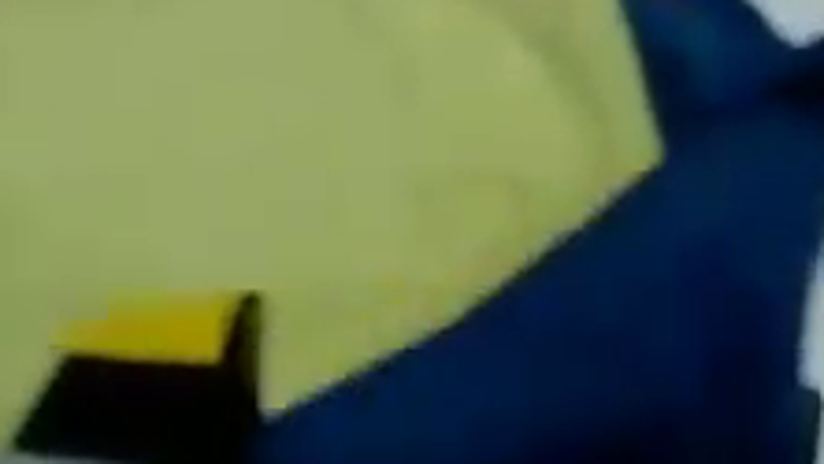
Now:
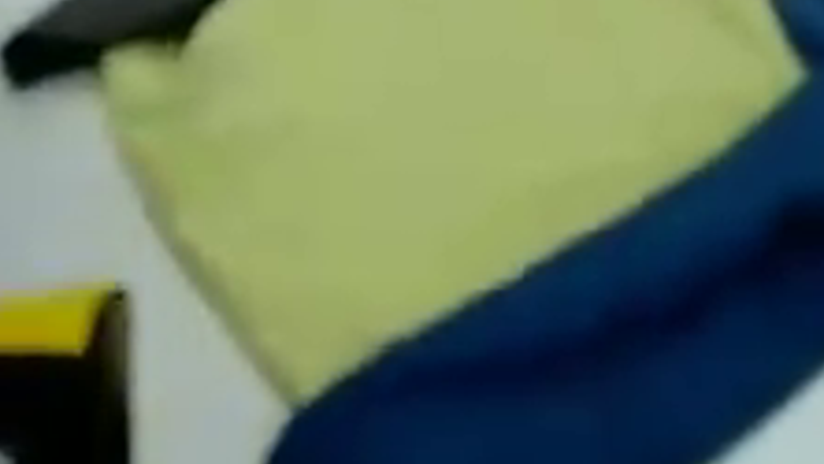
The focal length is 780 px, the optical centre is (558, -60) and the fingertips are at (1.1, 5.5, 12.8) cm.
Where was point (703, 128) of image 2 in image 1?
[509, 210]
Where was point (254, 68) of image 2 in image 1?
out of view
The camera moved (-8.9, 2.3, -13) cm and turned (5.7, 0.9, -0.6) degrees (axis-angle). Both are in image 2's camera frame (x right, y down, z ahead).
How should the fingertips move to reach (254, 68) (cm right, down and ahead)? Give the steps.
Match in image 1: out of view, so can't triangulate
Depth ~ 32.7 cm
Right of the camera ~ -13.6 cm
Down from the camera ~ 5.7 cm
From the fingertips = (right, down, depth) - fingertips = (-13.6, 5.7, 32.7) - (1.1, 5.5, 12.8) = (-14.7, 0.2, 19.9) cm
Between the fingers? no
